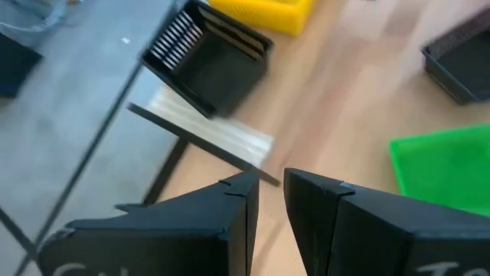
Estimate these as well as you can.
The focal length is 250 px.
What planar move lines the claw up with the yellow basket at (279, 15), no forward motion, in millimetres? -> Right by 28 millimeters / up by 93 millimeters.
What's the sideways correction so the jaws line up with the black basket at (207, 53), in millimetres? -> Left by 70 millimeters.
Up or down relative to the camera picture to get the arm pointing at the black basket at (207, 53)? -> Up.
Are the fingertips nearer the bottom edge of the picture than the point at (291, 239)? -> No.
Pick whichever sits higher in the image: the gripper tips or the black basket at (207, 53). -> The black basket at (207, 53).
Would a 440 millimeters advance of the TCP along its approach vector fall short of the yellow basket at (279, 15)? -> No.
